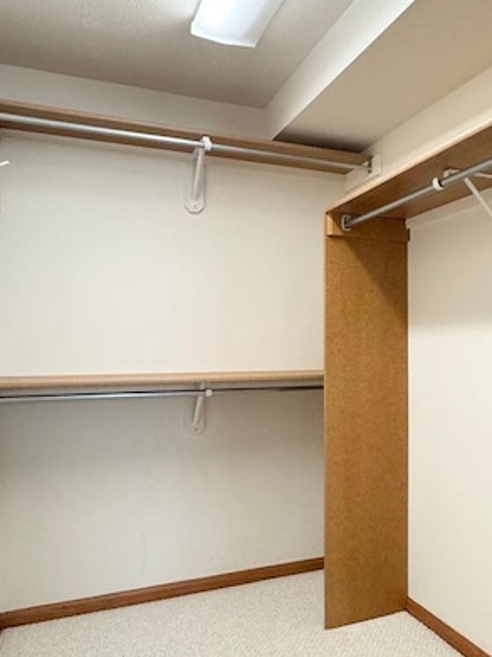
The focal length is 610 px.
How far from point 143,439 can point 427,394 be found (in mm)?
1366

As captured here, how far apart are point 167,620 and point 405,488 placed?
122 centimetres

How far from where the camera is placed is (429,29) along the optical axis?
1.89 m

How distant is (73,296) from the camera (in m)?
2.94

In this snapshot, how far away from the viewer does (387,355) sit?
8.76 ft

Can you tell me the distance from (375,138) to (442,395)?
4.44ft

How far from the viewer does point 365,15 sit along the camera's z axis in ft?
6.73

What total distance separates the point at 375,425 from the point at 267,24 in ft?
5.44

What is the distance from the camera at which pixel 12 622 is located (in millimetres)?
2836

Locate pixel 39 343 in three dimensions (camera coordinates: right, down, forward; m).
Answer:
(-0.88, 0.08, 2.90)

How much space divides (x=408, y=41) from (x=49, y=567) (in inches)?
103

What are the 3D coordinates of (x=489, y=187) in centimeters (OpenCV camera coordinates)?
(88, -51, 211)

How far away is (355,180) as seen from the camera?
10.5 feet

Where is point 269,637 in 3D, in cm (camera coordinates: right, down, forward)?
(11, 130, 252)

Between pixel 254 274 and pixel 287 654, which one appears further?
pixel 254 274

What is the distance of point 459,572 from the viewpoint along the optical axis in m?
2.30

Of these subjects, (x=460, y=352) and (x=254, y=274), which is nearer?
(x=460, y=352)

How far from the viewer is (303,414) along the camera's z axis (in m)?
3.23

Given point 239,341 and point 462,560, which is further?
point 239,341

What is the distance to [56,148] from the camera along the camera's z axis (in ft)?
9.50

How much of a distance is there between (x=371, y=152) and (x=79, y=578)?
8.12 feet
